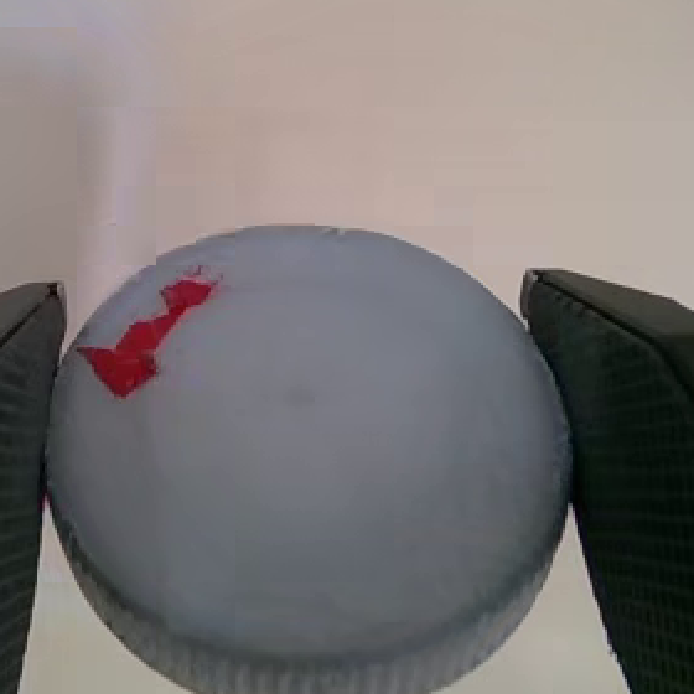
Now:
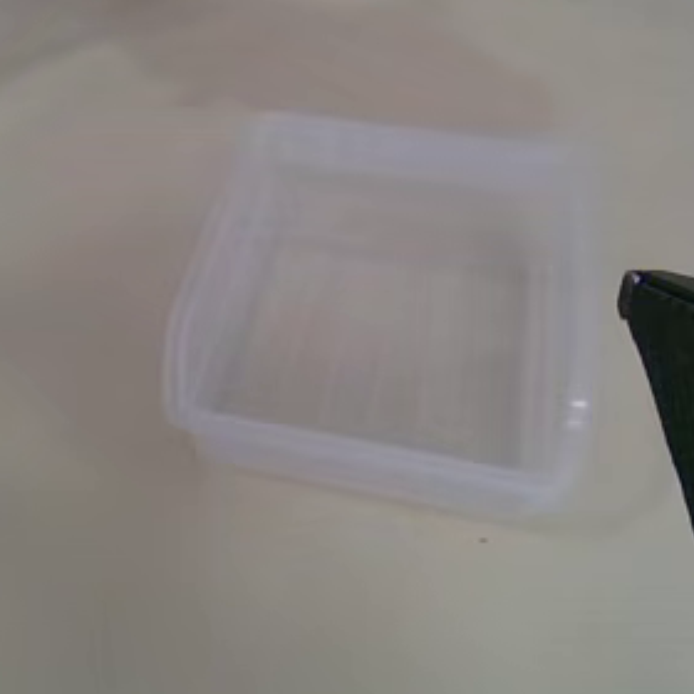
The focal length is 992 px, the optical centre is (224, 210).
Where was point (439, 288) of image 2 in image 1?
[12, 179]
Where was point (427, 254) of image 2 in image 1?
[0, 127]
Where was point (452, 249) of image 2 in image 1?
[32, 118]
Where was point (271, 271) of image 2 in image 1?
out of view
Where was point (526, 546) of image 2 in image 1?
hidden
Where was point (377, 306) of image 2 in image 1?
out of view
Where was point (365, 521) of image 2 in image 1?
out of view
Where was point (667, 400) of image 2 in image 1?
on the gripper
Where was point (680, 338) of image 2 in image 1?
on the gripper
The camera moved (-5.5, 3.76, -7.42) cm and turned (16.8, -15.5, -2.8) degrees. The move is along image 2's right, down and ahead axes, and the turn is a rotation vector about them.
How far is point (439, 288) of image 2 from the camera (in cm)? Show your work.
In image 1: (12, 179)
Lens distortion: small
With the camera's turn undone = (12, 179) rotated by (-16.8, 15.5, 2.8) degrees = (277, 471)
Shift in y = 471 − 288 = 183 px
Pixels from centre = 471 − 210 = 261 px
Depth = (focal length × move down − pixels from centre × move ahead) ÷ shift = (992 × 3.76 − 261 × (-7.42)) ÷ 183 = (3729.92 − (-1936.62)) ÷ 183 = 5666.54 ÷ 183 = 31.0 cm
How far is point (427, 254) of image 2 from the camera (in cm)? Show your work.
In image 1: (0, 127)
Lens distortion: small
With the camera's turn undone = (0, 127) rotated by (-16.8, 15.5, 2.8) degrees = (269, 417)
Shift in y = 417 − 254 = 163 px
Pixels from centre = 417 − 210 = 207 px
Depth = (focal length × move down − pixels from centre × move ahead) ÷ shift = (992 × 3.76 − 207 × (-7.42)) ÷ 163 = (3729.92 − (-1535.94)) ÷ 163 = 5265.86 ÷ 163 = 32.3 cm
